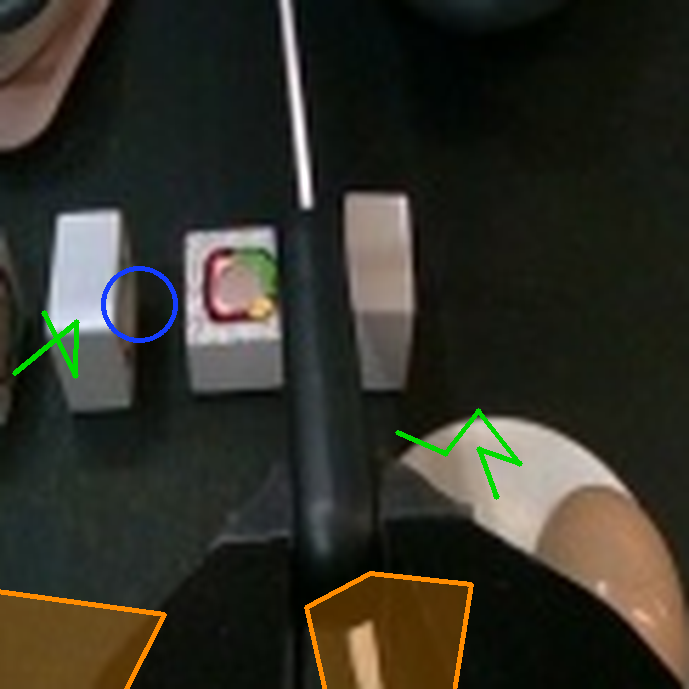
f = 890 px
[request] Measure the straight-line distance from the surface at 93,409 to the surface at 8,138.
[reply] Approx. 10.1 cm.
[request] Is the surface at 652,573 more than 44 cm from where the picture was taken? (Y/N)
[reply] N.
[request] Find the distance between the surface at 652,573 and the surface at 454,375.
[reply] Approx. 9.2 cm.
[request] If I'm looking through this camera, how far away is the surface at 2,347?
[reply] Approx. 29.1 cm.
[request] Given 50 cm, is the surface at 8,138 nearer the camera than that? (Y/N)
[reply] Y.
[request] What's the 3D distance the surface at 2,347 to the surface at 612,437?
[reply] Approx. 20.5 cm.
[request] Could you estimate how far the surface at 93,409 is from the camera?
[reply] Approx. 29.4 cm.
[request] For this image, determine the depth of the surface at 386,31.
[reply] Approx. 38.2 cm.
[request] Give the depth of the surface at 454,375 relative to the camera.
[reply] Approx. 30.7 cm.
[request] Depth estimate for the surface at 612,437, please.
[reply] Approx. 29.8 cm.
